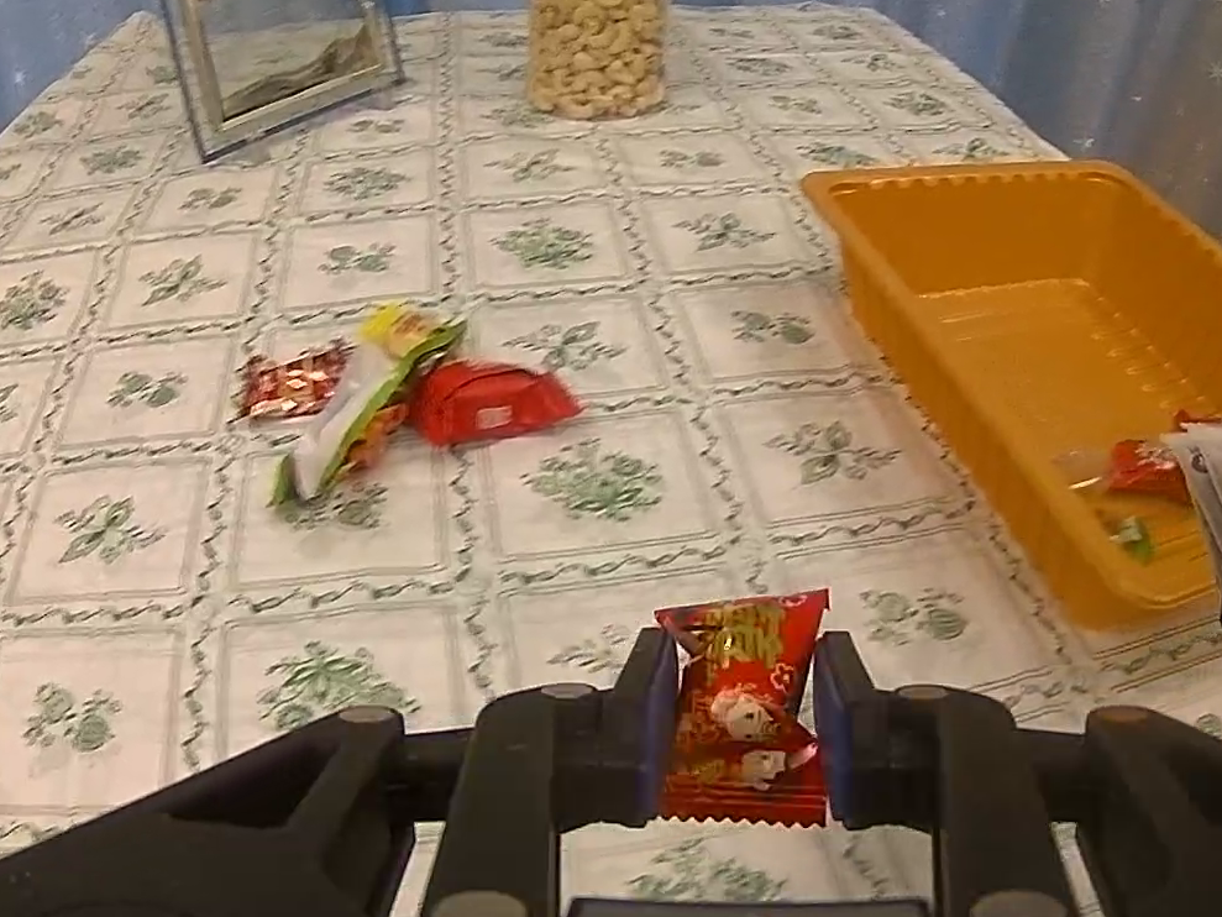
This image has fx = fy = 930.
If the red snack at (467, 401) is tapped gently on its left side as the camera sees it, so it shifts a bit, are the small red candy packet at (743, 758) and the red snack further apart or closer together afterwards?
Answer: closer together
If the red snack tows the small red candy packet at (743, 758) behind it, which way is the pair heading in the image, left or right?
Answer: left
If you set aside whichever of the small red candy packet at (743, 758) and the red snack is farther from the camera, is the small red candy packet at (743, 758) what remains?
Answer: yes
Suppose the image is a map with north at the bottom. Is the small red candy packet at (743, 758) north of the red snack?
Answer: yes
